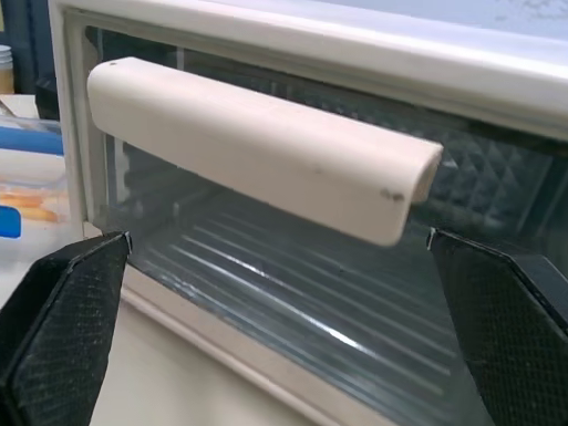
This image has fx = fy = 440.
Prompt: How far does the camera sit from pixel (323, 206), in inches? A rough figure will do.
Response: Around 5 in.

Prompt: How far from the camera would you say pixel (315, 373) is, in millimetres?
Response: Around 218 mm.

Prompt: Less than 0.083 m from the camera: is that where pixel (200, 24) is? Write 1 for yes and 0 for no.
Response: 0

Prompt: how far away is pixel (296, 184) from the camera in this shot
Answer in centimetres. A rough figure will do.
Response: Around 14 cm.

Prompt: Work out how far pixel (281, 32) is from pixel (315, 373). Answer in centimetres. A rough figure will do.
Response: Around 16 cm.

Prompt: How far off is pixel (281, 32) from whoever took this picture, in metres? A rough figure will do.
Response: Around 0.16 m.

